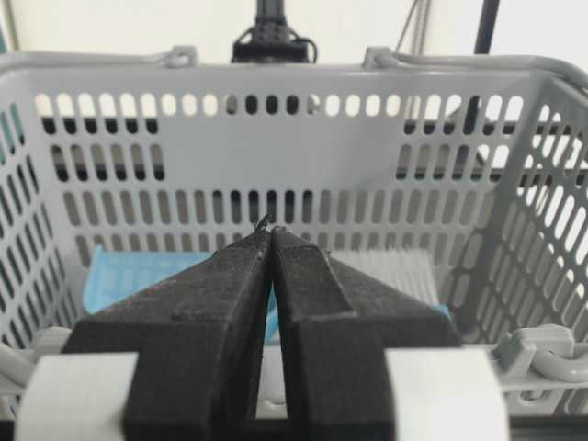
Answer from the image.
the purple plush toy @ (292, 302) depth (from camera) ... Not in frame.
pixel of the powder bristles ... Not in frame.
